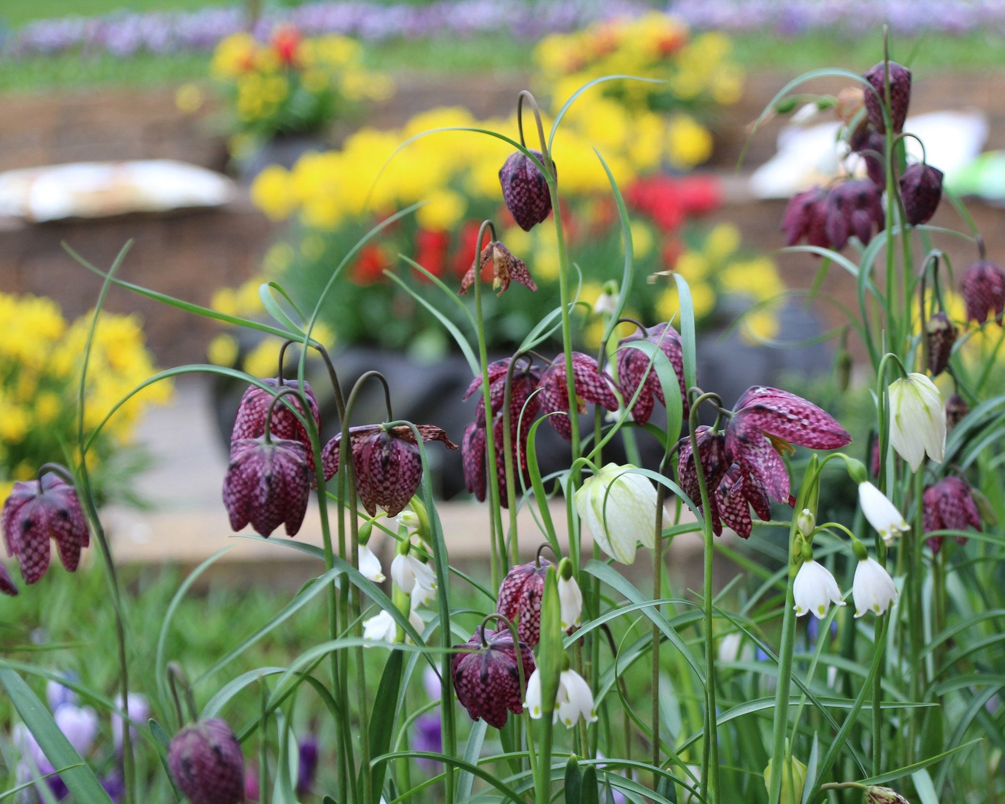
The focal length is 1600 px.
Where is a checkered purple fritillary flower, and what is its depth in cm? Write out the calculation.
Position in the image: (384, 462)
Opposite edges: (325, 475), (457, 448)
Apparent size = √((457 - 325)² + (475 - 448)²) = 135 px
Physical size ≈ 5.0 cm
Depth = focal length × physical size / apparent size = 1600 × 5.0 / 135 = 59.3 cm
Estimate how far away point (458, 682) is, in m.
0.579
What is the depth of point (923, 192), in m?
0.710
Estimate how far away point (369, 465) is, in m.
0.593
